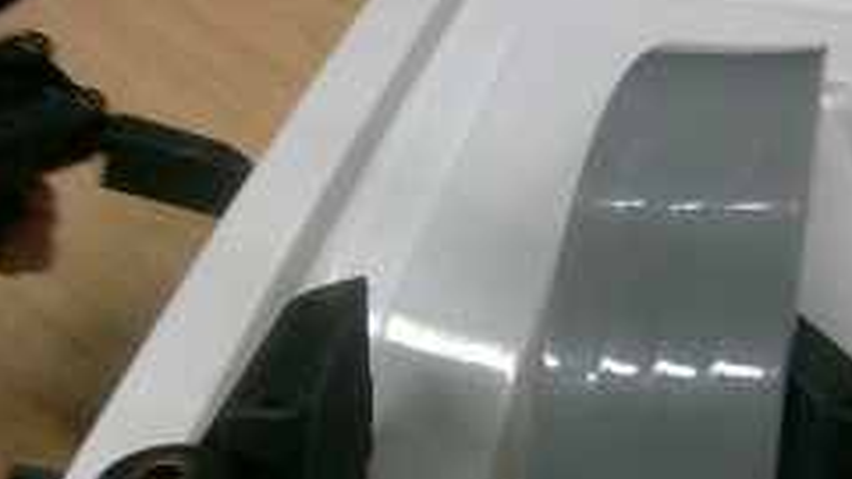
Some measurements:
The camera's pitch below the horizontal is 51 deg.
